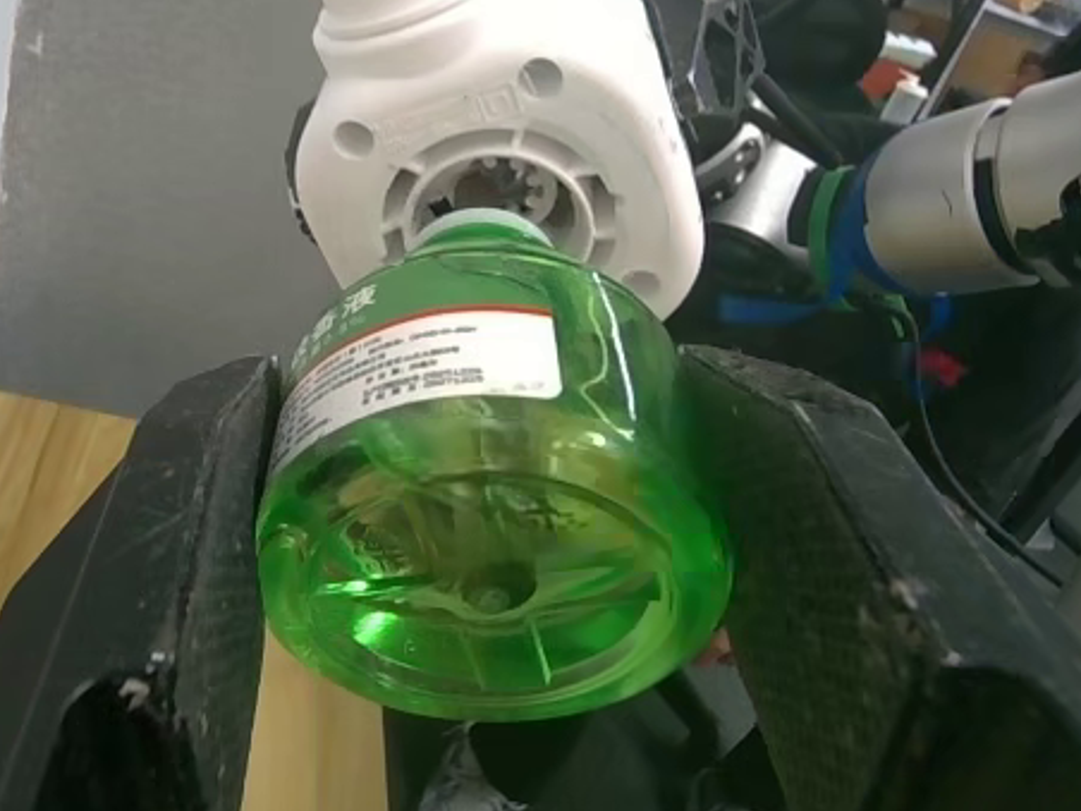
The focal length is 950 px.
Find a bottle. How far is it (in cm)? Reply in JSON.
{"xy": [491, 541], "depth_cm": 8.3}
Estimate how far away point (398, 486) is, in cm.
7.9
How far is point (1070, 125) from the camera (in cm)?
28.3
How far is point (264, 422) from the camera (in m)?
0.090
